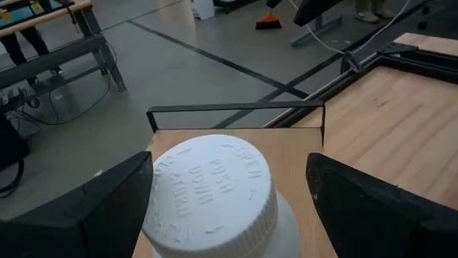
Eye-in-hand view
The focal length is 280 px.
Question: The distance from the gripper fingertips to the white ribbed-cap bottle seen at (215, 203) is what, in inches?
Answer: 0.8

